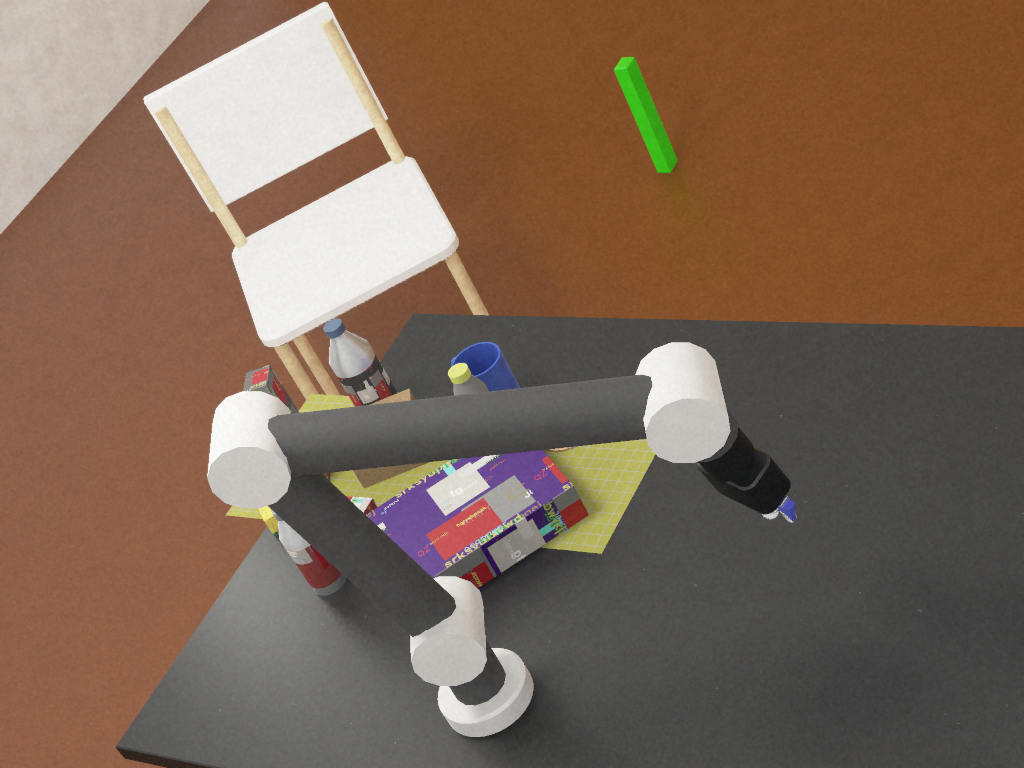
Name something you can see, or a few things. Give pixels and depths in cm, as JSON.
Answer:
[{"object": "bottle", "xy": [357, 366], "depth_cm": 285.3}]

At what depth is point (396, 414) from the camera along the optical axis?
209.7cm

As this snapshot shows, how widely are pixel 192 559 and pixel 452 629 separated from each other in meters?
1.959

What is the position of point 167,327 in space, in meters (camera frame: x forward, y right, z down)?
(4.898, -0.874, -0.143)

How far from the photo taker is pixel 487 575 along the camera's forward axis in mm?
2580

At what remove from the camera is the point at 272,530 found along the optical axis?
283.1cm

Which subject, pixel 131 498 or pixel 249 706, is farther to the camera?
pixel 131 498

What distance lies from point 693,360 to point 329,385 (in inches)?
92.66

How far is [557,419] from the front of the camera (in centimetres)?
206.6

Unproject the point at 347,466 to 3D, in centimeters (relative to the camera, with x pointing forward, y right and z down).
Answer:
(211.6, -18.0, 9.0)

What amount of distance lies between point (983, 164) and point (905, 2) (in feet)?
2.458

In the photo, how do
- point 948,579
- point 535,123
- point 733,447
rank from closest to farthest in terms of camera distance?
1. point 733,447
2. point 948,579
3. point 535,123

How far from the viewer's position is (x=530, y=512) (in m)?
2.564

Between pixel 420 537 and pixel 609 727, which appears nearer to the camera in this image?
pixel 609 727

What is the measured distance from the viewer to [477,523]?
2.590 m

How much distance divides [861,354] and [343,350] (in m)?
0.757

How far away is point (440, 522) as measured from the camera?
262.1 centimetres

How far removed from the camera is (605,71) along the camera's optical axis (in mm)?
4988
